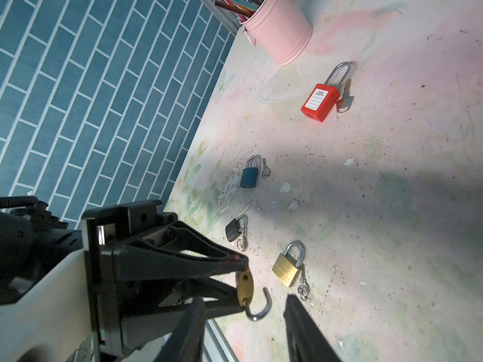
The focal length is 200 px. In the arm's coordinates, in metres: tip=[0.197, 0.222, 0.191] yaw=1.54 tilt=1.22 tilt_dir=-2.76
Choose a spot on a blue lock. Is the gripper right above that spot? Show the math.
Blue lock: pixel (249, 177)
Going straight down, the gripper lands at: (374, 316)
Error right in the image ≈ -0.142 m
Error up in the image ≈ 0.221 m
Image right, in the arm's axes = (cos(yaw), sin(yaw)) = (cos(1.54), sin(1.54)) = (0.031, 1.000)
Image up, in the arm's axes = (-sin(yaw), cos(yaw)) = (-1.000, 0.031)
Move = error right × image right + error up × image up = -0.142 × (0.031, 1.000) + 0.221 × (-1.000, 0.031) = (-0.225, -0.135) m
Target = tip + move = (0.197, 0.222) + (-0.225, -0.135) = (-0.028, 0.087) m
Distance to move = √((-0.225)² + (-0.135)²) = 0.262 m
Lined up (within 0.02 m)? 0.262 ≥ 0.02, so no
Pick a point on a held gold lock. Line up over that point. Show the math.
Held gold lock: pixel (245, 284)
Going straight down, the gripper lands at: (374, 316)
Error right in the image ≈ -0.021 m
Error up in the image ≈ 0.014 m
Image right, in the arm's axes = (cos(yaw), sin(yaw)) = (cos(1.54), sin(1.54)) = (0.031, 1.000)
Image up, in the arm's axes = (-sin(yaw), cos(yaw)) = (-1.000, 0.031)
Move = error right × image right + error up × image up = -0.021 × (0.031, 1.000) + 0.014 × (-1.000, 0.031) = (-0.015, -0.021) m
Target = tip + move = (0.197, 0.222) + (-0.015, -0.021) = (0.182, 0.201) m
Distance to move = √((-0.015)² + (-0.021)²) = 0.026 m
Lined up before the move (within 0.02 m)? 0.026 ≥ 0.02, so no
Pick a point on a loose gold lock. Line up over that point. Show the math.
Loose gold lock: pixel (287, 269)
Going straight down, the gripper lands at: (374, 316)
Error right in the image ≈ -0.086 m
Error up in the image ≈ 0.054 m
Image right, in the arm's axes = (cos(yaw), sin(yaw)) = (cos(1.54), sin(1.54)) = (0.031, 1.000)
Image up, in the arm's axes = (-sin(yaw), cos(yaw)) = (-1.000, 0.031)
Move = error right × image right + error up × image up = -0.086 × (0.031, 1.000) + 0.054 × (-1.000, 0.031) = (-0.057, -0.084) m
Target = tip + move = (0.197, 0.222) + (-0.057, -0.084) = (0.140, 0.138) m
Distance to move = √((-0.057)² + (-0.084)²) = 0.102 m
Lined up before the move (within 0.02 m)? 0.102 ≥ 0.02, so no
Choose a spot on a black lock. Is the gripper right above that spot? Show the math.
Black lock: pixel (233, 230)
Going straight down, the gripper lands at: (374, 316)
Error right in the image ≈ -0.192 m
Error up in the image ≈ 0.136 m
Image right, in the arm's axes = (cos(yaw), sin(yaw)) = (cos(1.54), sin(1.54)) = (0.031, 1.000)
Image up, in the arm's axes = (-sin(yaw), cos(yaw)) = (-1.000, 0.031)
Move = error right × image right + error up × image up = -0.192 × (0.031, 1.000) + 0.136 × (-1.000, 0.031) = (-0.142, -0.188) m
Target = tip + move = (0.197, 0.222) + (-0.142, -0.188) = (0.055, 0.034) m
Distance to move = √((-0.142)² + (-0.188)²) = 0.236 m
Lined up (within 0.02 m)? 0.236 ≥ 0.02, so no
